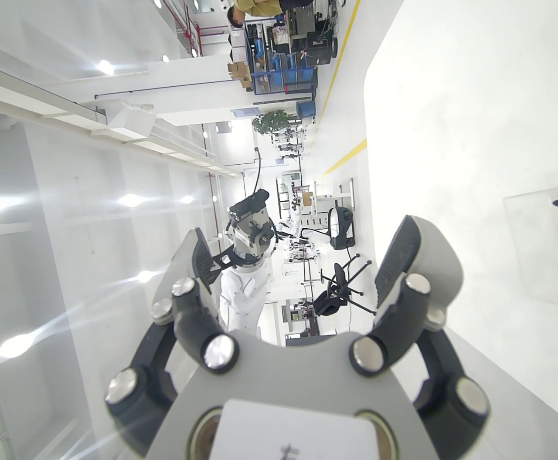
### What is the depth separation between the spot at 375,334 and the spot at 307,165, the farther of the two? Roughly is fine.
6.7 m

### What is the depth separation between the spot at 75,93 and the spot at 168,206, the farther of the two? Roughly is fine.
1.5 m

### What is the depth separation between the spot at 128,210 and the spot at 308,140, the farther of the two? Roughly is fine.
2.0 m

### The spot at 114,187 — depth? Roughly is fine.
4.0 m

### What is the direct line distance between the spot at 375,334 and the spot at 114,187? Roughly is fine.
5.5 m

